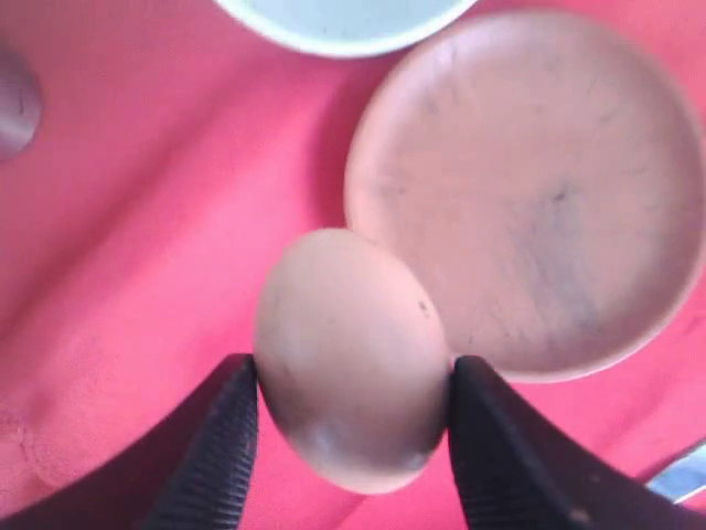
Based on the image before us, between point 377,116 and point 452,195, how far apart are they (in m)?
0.046

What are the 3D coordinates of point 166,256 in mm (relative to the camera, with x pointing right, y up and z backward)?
(-79, -6, -233)

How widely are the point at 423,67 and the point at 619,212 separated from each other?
103 mm

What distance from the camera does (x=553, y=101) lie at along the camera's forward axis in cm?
23.4

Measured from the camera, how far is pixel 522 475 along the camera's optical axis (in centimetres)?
7.7

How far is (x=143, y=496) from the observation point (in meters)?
0.067

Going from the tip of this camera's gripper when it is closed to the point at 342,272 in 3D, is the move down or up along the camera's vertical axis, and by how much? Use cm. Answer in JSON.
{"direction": "up", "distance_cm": 2.8}

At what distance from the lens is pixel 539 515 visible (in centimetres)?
7.0

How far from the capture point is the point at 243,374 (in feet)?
0.343

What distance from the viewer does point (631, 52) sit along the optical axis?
0.230m

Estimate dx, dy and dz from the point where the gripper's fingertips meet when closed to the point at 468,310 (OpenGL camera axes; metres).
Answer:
(0.047, 0.006, -0.107)

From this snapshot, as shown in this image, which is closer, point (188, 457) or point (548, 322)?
point (188, 457)

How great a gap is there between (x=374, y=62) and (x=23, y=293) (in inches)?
7.06

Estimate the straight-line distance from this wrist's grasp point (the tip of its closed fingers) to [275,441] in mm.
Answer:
124

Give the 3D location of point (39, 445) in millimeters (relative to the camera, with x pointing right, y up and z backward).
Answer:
(-128, -83, -226)

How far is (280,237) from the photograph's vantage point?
0.235 meters

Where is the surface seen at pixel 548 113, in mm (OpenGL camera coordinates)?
(85, 56, -234)

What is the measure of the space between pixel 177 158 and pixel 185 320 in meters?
0.070

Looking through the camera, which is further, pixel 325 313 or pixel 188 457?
pixel 325 313

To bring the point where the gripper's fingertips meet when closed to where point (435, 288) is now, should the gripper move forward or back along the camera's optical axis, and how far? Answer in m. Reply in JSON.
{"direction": "forward", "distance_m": 0.108}

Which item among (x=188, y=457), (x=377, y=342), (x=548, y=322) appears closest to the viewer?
(x=188, y=457)

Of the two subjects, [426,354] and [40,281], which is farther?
[40,281]

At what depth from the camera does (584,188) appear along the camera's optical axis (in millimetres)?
233

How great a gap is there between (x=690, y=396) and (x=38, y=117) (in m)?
0.301

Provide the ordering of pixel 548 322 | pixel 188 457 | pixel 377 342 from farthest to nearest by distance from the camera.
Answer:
pixel 548 322 > pixel 377 342 > pixel 188 457

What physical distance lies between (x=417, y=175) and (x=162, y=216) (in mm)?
111

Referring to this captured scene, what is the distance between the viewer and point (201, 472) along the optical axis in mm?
79
